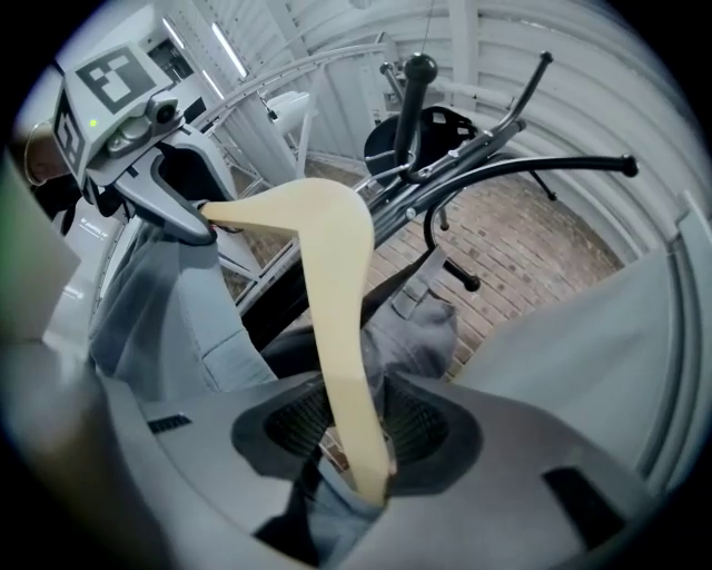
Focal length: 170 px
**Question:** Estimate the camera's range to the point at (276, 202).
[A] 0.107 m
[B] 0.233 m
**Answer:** [A]

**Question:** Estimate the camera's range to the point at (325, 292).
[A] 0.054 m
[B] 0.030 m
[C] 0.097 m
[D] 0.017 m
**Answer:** [C]

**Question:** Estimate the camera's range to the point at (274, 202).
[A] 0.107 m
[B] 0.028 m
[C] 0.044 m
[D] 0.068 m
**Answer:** [A]

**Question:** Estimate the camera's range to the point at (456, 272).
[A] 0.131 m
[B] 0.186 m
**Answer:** [B]

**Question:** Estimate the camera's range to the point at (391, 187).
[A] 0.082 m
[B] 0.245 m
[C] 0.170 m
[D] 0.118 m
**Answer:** [C]

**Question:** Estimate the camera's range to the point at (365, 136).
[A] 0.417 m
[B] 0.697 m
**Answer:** [B]

